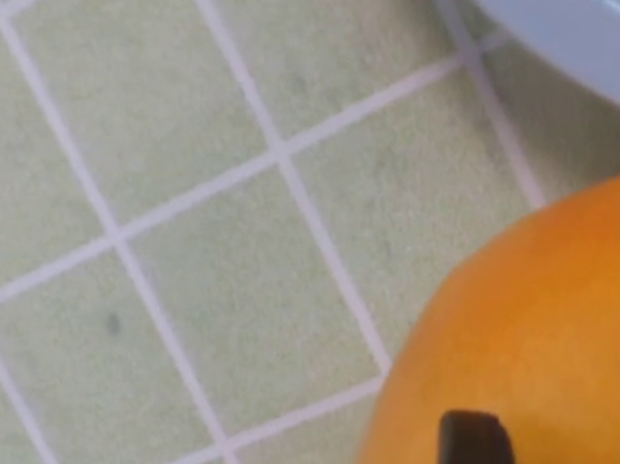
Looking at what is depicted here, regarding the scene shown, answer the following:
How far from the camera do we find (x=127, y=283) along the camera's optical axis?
0.196 meters

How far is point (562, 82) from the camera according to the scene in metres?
0.160

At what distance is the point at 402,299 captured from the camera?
177 mm

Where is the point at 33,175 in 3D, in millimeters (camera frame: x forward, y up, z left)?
(199, 11, 56)

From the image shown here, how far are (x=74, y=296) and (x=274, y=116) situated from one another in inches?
2.34

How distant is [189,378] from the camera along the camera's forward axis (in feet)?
0.640

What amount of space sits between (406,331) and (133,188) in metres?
0.062

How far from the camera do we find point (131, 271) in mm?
195

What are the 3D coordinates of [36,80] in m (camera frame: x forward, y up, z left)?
(0.194, 0.030, 0.054)

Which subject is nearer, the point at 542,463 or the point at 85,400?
the point at 542,463

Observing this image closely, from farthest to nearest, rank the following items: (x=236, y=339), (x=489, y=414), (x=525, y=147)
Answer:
(x=236, y=339)
(x=525, y=147)
(x=489, y=414)

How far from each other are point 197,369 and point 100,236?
34mm

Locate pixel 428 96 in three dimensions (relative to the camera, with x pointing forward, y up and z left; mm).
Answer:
(168, 24, -21)

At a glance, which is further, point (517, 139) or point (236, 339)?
point (236, 339)

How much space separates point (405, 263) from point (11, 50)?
9.0 centimetres

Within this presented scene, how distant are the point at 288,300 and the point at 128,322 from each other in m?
0.036

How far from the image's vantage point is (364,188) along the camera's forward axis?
0.175 metres

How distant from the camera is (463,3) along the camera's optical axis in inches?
6.44

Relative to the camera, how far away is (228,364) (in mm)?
192

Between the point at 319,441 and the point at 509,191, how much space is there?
0.208ft

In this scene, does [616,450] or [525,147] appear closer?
[616,450]

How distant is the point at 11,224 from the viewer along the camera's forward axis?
7.96 inches

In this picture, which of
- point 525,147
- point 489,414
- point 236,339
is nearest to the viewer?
point 489,414
